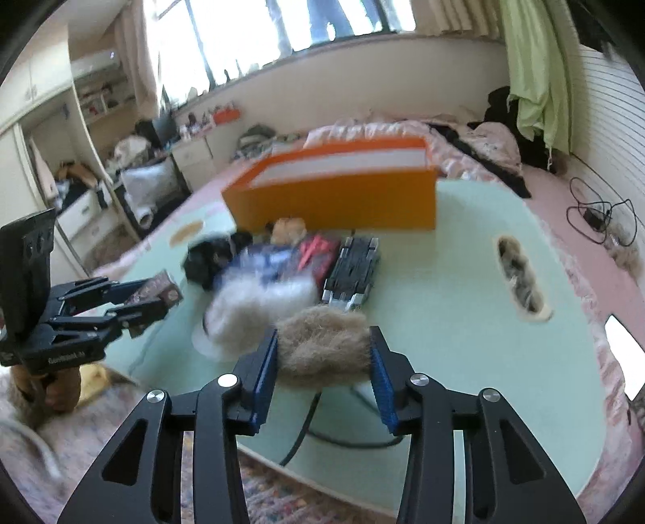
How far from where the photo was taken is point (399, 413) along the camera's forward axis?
0.202ft

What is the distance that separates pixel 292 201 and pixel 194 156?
4.996 ft

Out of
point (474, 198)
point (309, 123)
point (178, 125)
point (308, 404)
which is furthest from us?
point (178, 125)

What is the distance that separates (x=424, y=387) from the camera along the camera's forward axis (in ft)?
0.218

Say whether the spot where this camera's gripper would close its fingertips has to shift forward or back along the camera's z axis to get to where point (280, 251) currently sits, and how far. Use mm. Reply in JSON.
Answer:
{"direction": "forward", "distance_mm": 69}

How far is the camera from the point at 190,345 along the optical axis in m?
0.174

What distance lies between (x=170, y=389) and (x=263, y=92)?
171.1cm

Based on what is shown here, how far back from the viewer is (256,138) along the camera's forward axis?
1.435 m

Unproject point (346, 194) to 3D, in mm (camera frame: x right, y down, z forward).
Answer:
(22, -67, 216)

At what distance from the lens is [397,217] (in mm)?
215

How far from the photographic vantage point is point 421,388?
67 mm

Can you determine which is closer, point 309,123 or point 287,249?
point 287,249

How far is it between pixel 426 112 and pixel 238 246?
4.466 ft

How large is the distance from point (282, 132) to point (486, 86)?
1310 mm

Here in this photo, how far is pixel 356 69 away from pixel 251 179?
49.16 inches

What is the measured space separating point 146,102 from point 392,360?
2.296 meters

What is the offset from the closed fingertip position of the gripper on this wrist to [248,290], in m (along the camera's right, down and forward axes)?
(-0.047, -0.023, 0.022)

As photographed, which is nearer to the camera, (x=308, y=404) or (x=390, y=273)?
(x=308, y=404)

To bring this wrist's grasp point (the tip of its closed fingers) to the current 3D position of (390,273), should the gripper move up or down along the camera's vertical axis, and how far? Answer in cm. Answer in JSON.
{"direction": "up", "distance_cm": 3.3}

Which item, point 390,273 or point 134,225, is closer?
point 390,273

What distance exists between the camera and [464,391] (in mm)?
103

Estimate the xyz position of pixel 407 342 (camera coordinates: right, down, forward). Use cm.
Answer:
(5.1, 4.4, 13.8)

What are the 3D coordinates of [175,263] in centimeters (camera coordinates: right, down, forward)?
(-19.5, -0.6, 28.9)

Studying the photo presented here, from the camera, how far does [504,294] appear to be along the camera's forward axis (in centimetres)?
13.9

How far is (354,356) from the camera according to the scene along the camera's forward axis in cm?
9.6

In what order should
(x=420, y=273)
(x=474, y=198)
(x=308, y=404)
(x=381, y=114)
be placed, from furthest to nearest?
(x=381, y=114)
(x=474, y=198)
(x=420, y=273)
(x=308, y=404)

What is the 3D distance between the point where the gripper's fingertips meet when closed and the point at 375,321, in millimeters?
43
